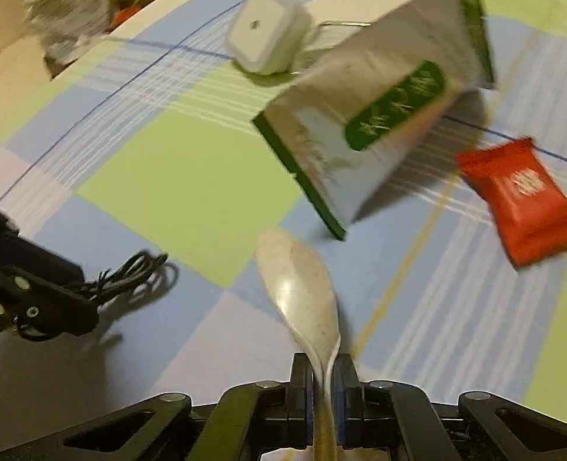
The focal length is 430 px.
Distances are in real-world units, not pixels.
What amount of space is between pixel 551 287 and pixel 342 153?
0.121 meters

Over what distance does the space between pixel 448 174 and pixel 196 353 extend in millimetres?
166

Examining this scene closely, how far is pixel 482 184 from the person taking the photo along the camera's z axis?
219 mm

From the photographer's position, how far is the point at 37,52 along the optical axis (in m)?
1.208

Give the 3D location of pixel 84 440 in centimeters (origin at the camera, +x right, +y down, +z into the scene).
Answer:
(-3.8, 3.8, 6.9)

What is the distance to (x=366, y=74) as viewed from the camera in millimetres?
189

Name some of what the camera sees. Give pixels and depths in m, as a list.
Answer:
- red sweet wrapper (523, 204): 0.197 m
- green label (381, 111): 0.196 m
- pale speckled plastic spoon (301, 291): 0.143 m

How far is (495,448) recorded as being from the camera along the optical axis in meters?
0.061

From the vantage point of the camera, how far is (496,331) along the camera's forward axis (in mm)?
177

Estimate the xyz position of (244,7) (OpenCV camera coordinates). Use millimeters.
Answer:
(-34, -180, 323)

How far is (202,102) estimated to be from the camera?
32.1 centimetres

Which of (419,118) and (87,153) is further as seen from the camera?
(87,153)

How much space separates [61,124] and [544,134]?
380 mm

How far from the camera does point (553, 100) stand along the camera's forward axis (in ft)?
0.870

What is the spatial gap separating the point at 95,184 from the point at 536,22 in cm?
40.6

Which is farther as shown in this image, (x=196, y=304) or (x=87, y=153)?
(x=87, y=153)

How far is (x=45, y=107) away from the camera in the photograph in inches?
14.79

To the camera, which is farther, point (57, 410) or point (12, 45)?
point (12, 45)
